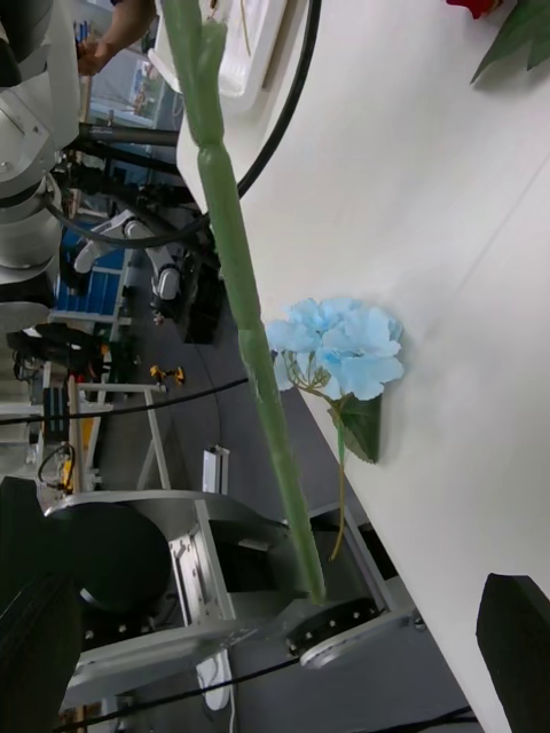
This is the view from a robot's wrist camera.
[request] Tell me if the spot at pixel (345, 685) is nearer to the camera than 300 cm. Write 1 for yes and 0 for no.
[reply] 1
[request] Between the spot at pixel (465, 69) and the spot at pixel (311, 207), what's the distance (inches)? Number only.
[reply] 8.2
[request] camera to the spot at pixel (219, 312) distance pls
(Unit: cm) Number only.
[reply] 279.5
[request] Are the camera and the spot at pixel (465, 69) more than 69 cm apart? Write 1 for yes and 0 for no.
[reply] 0
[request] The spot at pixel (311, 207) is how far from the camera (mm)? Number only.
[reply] 509
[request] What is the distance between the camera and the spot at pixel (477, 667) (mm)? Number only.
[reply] 300
